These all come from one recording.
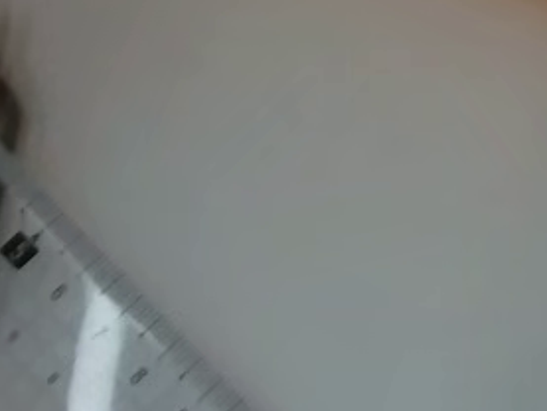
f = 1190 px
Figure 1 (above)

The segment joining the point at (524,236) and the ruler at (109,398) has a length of 77 millimetres.
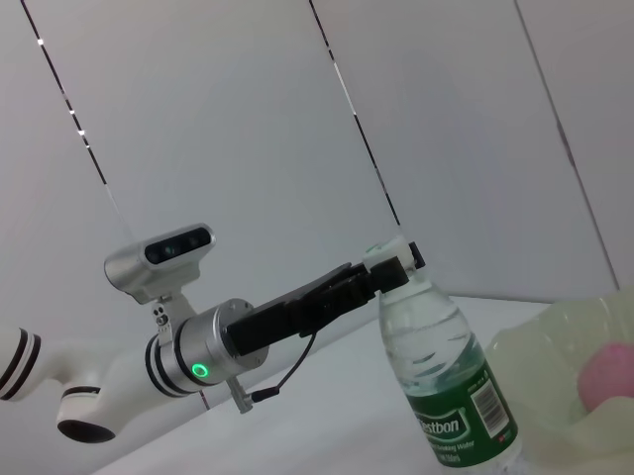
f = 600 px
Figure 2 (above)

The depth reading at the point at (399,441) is 564 millimetres.
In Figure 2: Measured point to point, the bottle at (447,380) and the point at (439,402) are 15 millimetres apart.
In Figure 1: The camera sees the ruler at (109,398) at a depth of 205 millimetres.
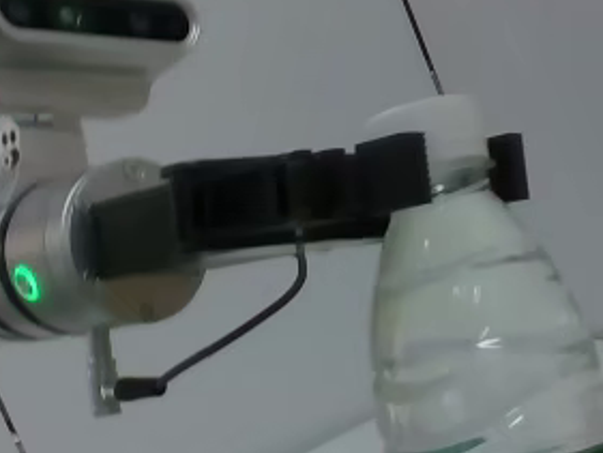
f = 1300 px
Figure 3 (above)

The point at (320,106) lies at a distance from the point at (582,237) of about 223 millimetres.
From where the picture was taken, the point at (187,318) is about 966 millimetres away.
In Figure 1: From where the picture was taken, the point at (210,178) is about 213 millimetres away.
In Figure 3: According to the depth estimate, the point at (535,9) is 882 millimetres from the camera.
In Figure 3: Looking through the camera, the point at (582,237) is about 945 millimetres away.
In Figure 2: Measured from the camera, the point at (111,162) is 856 millimetres away.
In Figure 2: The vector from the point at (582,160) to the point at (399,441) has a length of 342 millimetres.
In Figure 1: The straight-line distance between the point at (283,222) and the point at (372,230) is 16 millimetres.
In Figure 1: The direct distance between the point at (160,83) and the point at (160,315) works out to 42 millimetres.
